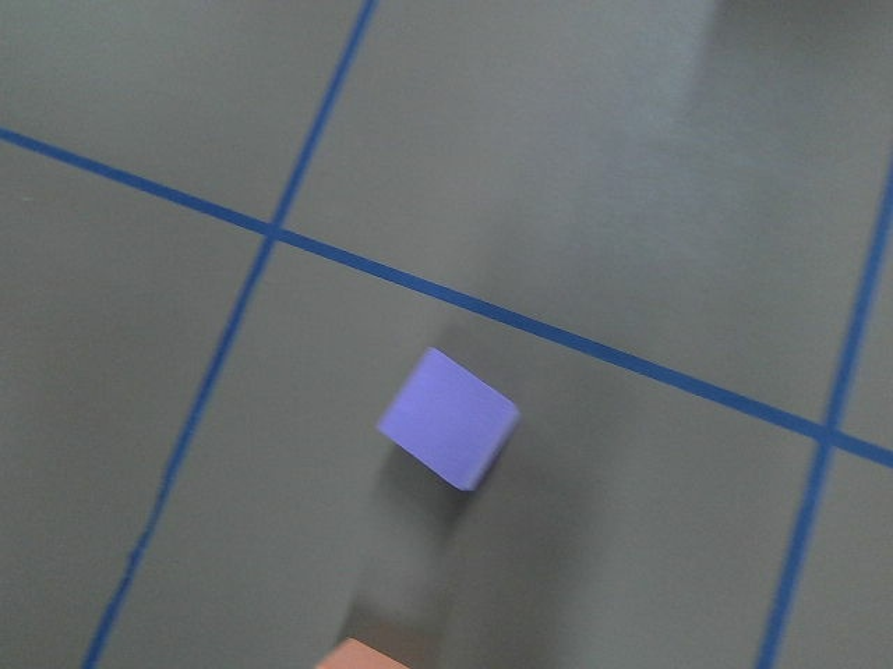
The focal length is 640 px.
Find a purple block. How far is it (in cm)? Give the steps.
Pixel: (444, 417)
Endpoints: (402, 387), (496, 452)
Apparent span = sqrt((496 - 402)^2 + (452 - 387)^2) = 114 px
Actual span ≈ 7.0 cm
Distance from the camera = focal length * actual span / apparent span = 640 * 7.0 / 114 = 39.3 cm
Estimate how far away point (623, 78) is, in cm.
48.0
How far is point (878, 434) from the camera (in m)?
0.403
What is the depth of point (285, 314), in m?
0.487
